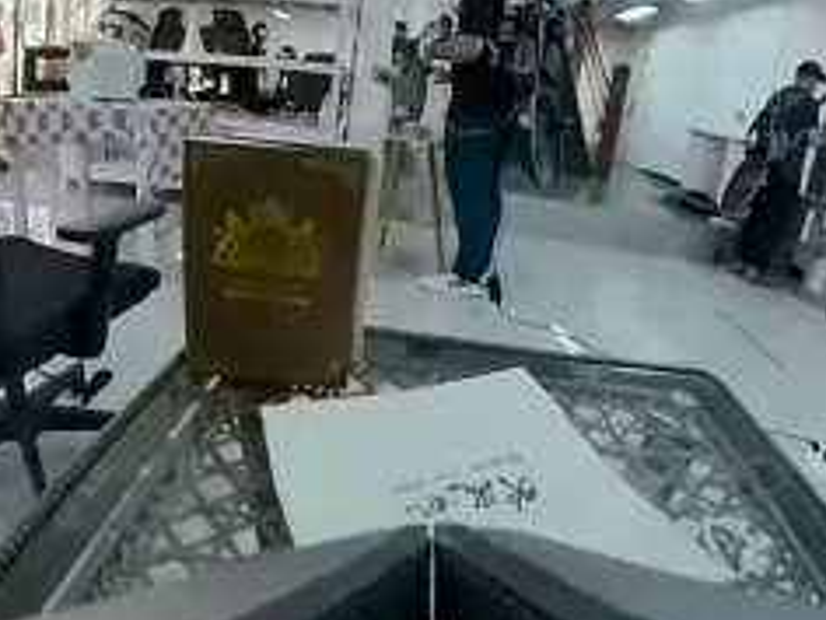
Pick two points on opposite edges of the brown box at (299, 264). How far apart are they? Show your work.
Actual span ≈ 15.8 cm
Edges: (183, 264), (362, 264)
Span in the image = 362 − 183 = 179 px
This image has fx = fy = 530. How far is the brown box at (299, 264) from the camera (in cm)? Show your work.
Distance = focal length × actual span ÷ span in the image = 530 × 15.8 ÷ 179 = 46.8 cm
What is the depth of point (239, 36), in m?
3.696
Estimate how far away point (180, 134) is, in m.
2.228
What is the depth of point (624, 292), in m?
3.133
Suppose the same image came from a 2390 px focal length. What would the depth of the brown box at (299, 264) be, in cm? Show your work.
Distance = focal length × actual span ÷ span in the image = 2390 × 15.8 ÷ 179 = 211.0 cm
